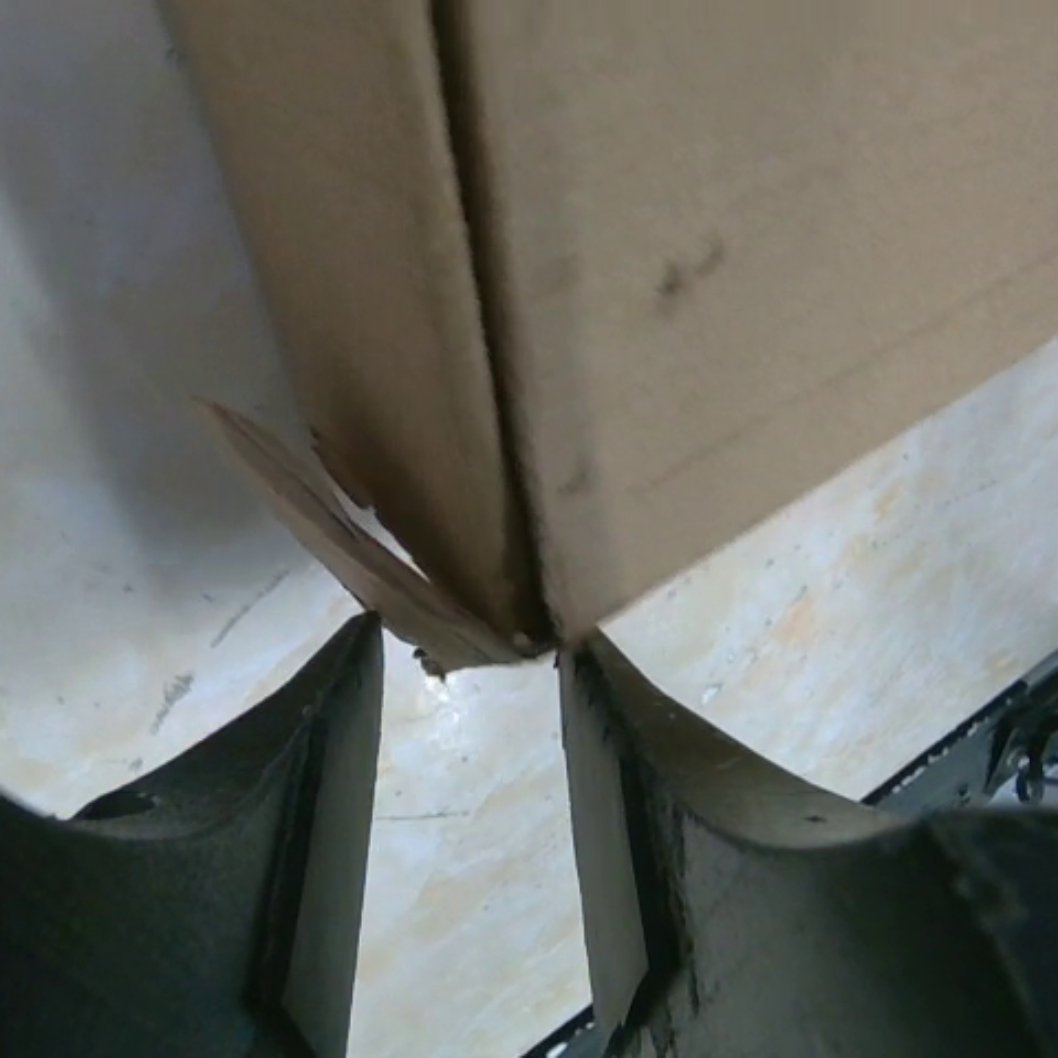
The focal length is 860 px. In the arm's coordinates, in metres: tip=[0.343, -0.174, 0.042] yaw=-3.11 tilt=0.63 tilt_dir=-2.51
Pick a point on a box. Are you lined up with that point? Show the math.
Box: pixel (613, 270)
Going straight down, the gripper lands at: (401, 556)
Error right in the picture ≈ -0.007 m (measured parallel to the ground, though from here the point appears right of the landing spot)
Error up in the picture ≈ 0.072 m
Picture right, in the arm's axes = (cos(yaw), sin(yaw)) = (cos(-3.11), sin(-3.11)) = (-1.000, -0.032)
Picture up, in the arm's axes = (-sin(yaw), cos(yaw)) = (0.032, -1.000)
Move = error right × picture right + error up × picture up = -0.007 × (-1.000, -0.032) + 0.072 × (0.032, -1.000) = (0.009, -0.072) m
Target = tip + move = (0.343, -0.174) + (0.009, -0.072) = (0.352, -0.246) m
Distance to move = √(0.009² + (-0.072)²) = 0.073 m
Lined up (within 0.02 m)? 0.073 ≥ 0.02, so no
